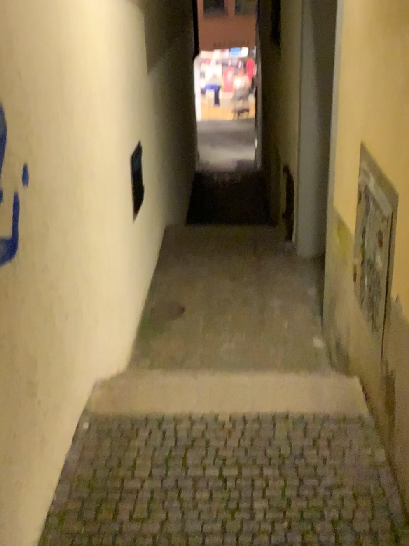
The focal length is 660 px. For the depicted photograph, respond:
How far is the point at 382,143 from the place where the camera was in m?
2.76

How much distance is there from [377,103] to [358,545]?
1798 millimetres

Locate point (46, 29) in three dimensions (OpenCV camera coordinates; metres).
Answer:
(-0.61, -0.94, 2.52)

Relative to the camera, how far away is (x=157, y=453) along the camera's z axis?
2.89 metres

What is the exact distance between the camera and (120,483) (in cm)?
269

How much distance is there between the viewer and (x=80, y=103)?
309cm

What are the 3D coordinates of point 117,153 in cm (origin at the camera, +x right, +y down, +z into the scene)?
(-54, -75, 408)

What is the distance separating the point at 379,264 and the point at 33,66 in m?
1.63

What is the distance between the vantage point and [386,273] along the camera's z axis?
9.07ft

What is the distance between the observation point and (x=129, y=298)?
15.2 feet

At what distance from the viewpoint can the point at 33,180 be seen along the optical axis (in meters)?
2.35

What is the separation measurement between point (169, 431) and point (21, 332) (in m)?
1.07

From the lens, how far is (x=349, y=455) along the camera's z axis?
9.09ft

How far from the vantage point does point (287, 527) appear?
2432mm

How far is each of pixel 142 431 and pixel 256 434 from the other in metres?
0.52

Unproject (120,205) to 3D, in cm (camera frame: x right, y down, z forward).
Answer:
(-54, -43, 421)
